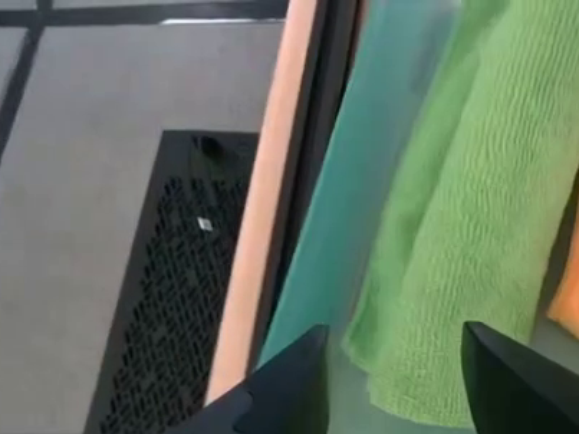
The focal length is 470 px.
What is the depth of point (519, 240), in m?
0.17
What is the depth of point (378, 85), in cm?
20.1
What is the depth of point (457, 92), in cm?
18.5
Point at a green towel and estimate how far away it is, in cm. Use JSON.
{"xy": [484, 174], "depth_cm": 16.8}
